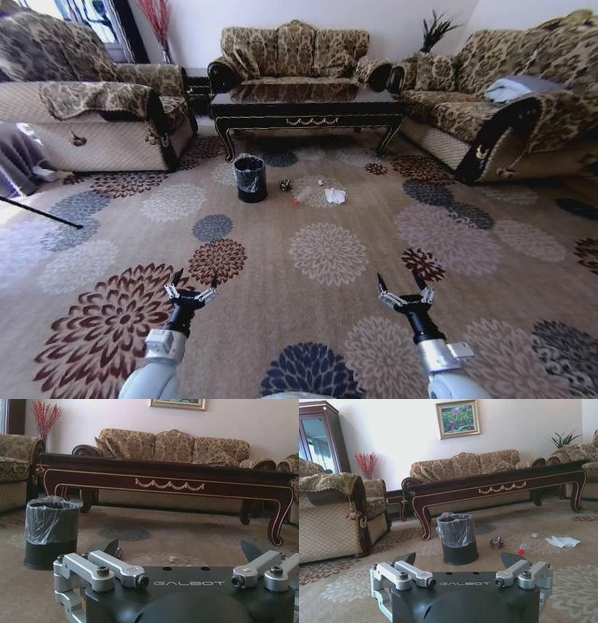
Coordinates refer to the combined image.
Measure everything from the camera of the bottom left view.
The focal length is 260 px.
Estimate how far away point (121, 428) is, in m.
3.739
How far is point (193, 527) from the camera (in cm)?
213.6
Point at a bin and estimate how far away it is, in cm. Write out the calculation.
Pixel: (50, 529)
Edge pixels: (24, 530), (77, 535)
Span in the image = √((77 − 24)² + (535 − 530)²) = 53 px
Real span ≈ 22.0 cm
Depth = focal length × real span ÷ span in the image = 260 × 22.0 ÷ 53 = 107.9 cm
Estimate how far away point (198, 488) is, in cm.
172.0
